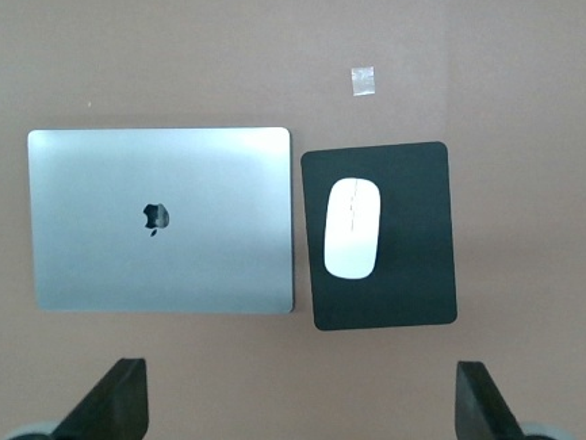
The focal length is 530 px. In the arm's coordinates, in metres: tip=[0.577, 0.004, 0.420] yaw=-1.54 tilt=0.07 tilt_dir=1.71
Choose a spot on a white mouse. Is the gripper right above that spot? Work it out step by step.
White mouse: pixel (353, 196)
Going straight down, the gripper lands at: (353, 195)
Error right in the image ≈ 0.000 m
Error up in the image ≈ -0.002 m
Image right, in the arm's axes = (cos(yaw), sin(yaw)) = (cos(-1.54), sin(-1.54)) = (0.031, -1.000)
Image up, in the arm's axes = (-sin(yaw), cos(yaw)) = (1.000, 0.031)
Move = error right × image right + error up × image up = 0.000 × (0.031, -1.000) + (-0.002) × (1.000, 0.031) = (-0.002, 0.000) m
Target = tip + move = (0.577, 0.004) + (-0.002, 0.000) = (0.575, 0.004) m
Length of the move = √((-0.002)² + 0.000²) = 0.002 m
Lined up (within 0.02 m)? 0.002 < 0.02, so yes
